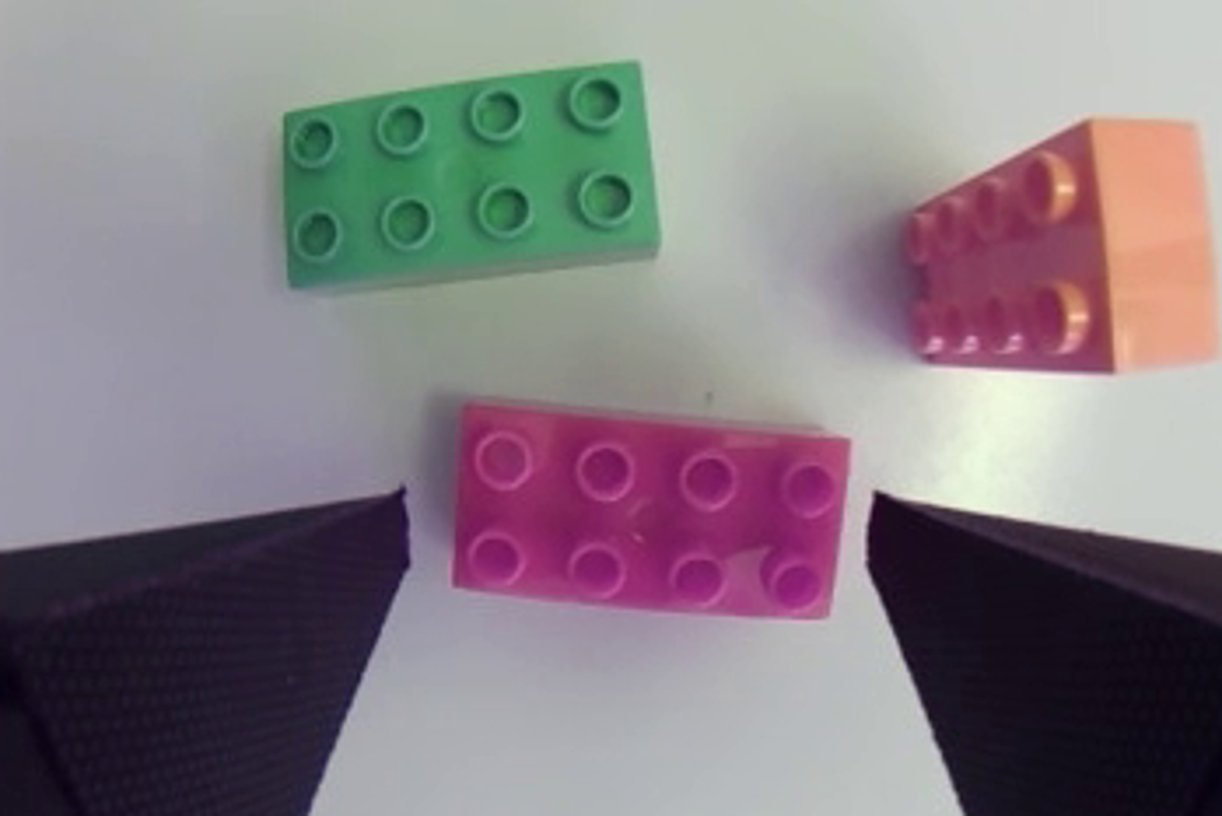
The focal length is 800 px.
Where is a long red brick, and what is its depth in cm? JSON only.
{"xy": [649, 509], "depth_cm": 12.3}
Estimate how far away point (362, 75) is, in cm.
14.6
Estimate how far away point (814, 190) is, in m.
0.146
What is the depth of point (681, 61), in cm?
14.7
